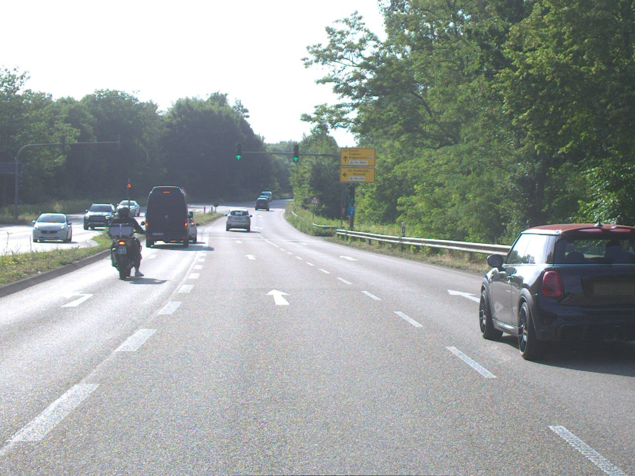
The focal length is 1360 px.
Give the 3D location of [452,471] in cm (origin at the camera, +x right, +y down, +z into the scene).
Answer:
(81, 140, 819)

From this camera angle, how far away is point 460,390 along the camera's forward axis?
39.1 feet

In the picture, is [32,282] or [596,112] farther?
[596,112]

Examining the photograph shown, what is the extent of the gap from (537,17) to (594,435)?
1337 inches

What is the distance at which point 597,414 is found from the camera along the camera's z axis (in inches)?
418

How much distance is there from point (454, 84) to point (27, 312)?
44.7 m

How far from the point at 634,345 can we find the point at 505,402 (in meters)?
2.31

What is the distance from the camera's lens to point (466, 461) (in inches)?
336

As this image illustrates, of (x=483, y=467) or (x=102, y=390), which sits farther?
(x=102, y=390)

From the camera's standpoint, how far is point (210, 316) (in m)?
20.5

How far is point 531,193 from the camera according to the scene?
43131 mm

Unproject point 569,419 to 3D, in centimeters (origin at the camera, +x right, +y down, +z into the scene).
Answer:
(192, 137, 1036)

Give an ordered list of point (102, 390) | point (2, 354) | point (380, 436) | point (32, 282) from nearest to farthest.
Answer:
point (380, 436)
point (102, 390)
point (2, 354)
point (32, 282)

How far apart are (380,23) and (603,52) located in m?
36.2

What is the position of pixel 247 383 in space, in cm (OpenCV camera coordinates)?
(-64, 132, 1244)

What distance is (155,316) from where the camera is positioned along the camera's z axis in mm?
20553

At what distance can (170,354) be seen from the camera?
15004 millimetres

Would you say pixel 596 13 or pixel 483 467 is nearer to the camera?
pixel 483 467

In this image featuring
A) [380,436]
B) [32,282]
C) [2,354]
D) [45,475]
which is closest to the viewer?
[45,475]

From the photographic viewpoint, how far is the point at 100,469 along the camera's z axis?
8205mm

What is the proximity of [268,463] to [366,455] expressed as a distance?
671mm

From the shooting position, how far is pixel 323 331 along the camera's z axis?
59.1 ft

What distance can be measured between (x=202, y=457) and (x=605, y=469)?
252 centimetres
